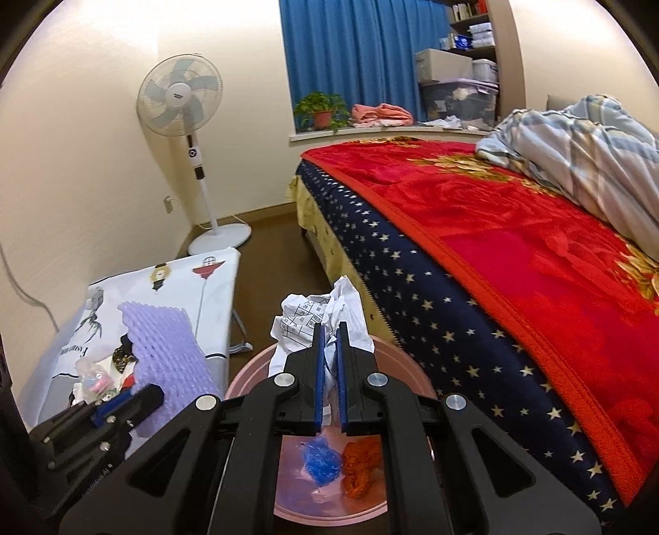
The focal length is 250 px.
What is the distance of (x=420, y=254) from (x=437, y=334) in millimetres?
90

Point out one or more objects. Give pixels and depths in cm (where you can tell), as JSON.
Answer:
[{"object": "plaid quilt", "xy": [585, 144]}, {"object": "orange wad", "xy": [361, 465], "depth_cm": 34.9}, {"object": "standing fan", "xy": [188, 111], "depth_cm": 90.3}, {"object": "bed", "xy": [515, 255], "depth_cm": 20.7}]

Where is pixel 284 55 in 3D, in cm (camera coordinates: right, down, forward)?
(-26.3, -126.5, 107.0)

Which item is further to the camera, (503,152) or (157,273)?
(503,152)

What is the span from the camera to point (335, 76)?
1684mm

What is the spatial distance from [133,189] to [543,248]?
1.252 meters

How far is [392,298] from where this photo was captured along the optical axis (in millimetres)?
298

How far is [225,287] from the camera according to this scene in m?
0.436

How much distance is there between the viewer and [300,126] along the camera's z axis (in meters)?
1.545

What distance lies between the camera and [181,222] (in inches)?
51.01

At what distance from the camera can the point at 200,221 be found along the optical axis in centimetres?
147.1

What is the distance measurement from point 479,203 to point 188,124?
4.250ft

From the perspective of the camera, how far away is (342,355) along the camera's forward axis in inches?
3.85

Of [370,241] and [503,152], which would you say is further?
[503,152]

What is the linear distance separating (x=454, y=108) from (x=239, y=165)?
1.749 m

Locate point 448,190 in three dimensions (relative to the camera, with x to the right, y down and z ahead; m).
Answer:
(0.187, -0.126, 0.352)

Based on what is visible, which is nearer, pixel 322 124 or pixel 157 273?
pixel 157 273

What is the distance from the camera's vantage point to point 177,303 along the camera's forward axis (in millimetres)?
416
